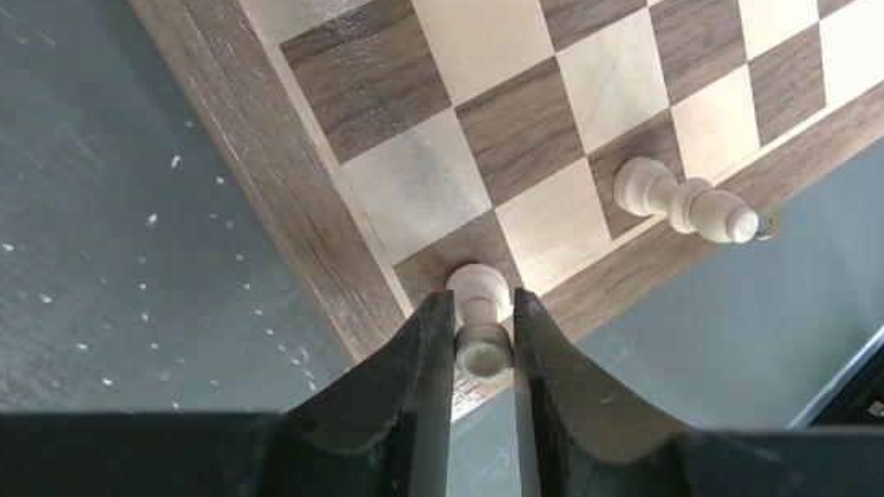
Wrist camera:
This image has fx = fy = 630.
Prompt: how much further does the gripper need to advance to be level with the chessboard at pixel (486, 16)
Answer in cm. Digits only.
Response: 5.3

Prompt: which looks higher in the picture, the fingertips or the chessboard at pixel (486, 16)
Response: the chessboard at pixel (486, 16)

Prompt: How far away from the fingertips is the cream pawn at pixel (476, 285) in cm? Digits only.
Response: 1.2

